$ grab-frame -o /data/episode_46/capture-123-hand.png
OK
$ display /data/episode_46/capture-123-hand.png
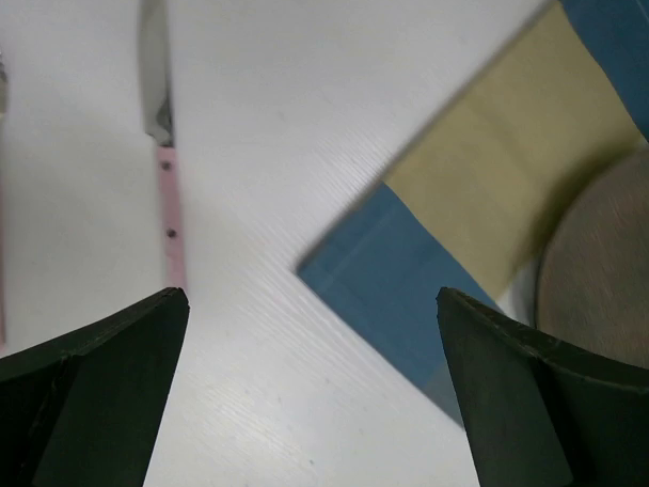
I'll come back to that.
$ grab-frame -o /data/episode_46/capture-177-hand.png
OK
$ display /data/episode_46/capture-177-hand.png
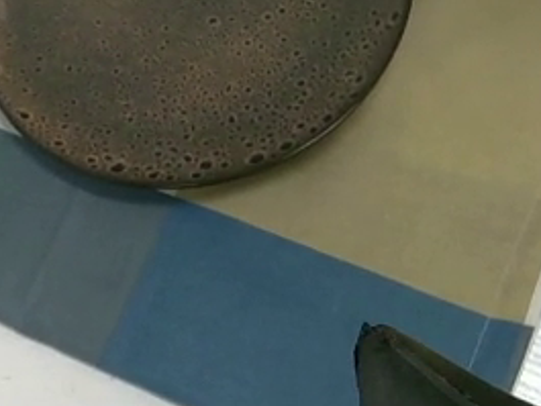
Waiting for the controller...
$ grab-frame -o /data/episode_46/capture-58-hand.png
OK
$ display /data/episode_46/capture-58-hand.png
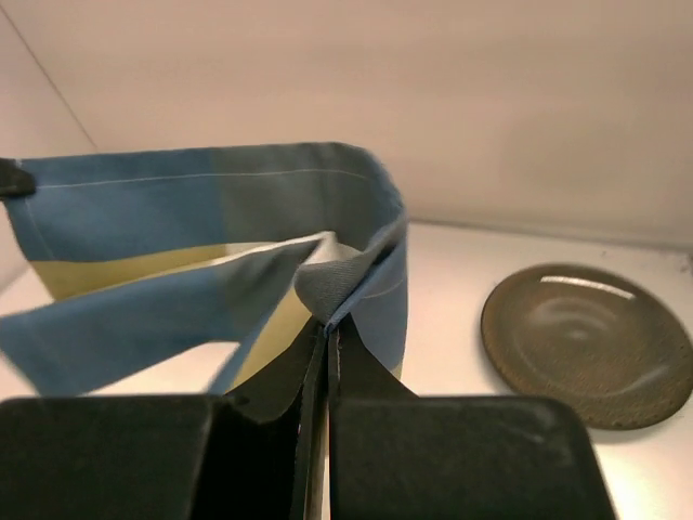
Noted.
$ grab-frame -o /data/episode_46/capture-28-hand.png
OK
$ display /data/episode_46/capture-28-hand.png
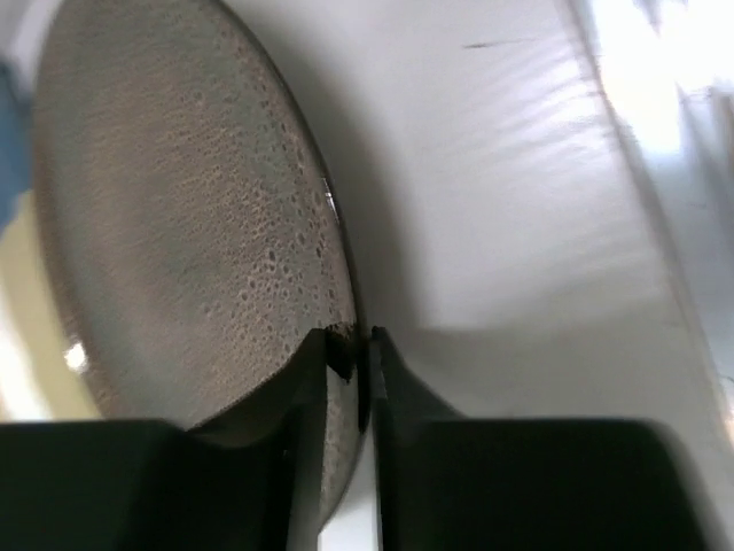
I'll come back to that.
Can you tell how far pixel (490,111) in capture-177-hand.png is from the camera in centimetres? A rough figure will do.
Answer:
42 cm
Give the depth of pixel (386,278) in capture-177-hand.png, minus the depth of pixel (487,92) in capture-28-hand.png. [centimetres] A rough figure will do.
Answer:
28 cm
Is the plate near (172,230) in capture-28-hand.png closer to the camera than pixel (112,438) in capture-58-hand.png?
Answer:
no
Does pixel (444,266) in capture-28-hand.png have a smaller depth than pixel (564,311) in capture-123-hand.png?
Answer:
yes
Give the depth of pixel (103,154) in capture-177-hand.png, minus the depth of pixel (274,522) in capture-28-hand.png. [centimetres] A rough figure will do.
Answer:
35 cm
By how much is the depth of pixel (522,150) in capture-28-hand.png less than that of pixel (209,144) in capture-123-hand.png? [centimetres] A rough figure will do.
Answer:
17 cm
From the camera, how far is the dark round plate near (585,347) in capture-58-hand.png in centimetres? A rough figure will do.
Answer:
53 cm
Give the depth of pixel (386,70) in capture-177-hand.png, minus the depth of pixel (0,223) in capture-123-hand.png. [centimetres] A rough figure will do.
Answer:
16 cm
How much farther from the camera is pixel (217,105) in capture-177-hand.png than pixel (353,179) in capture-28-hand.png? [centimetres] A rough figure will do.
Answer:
28 cm
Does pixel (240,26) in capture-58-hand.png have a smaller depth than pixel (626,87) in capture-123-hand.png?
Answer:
no
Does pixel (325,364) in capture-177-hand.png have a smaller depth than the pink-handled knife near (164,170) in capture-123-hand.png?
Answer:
no
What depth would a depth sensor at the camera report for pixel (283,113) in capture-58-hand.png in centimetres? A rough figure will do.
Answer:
70 cm
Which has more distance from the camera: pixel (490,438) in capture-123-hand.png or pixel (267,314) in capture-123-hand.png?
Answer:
pixel (267,314) in capture-123-hand.png
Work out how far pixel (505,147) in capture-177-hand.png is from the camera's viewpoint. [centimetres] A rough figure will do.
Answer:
41 cm
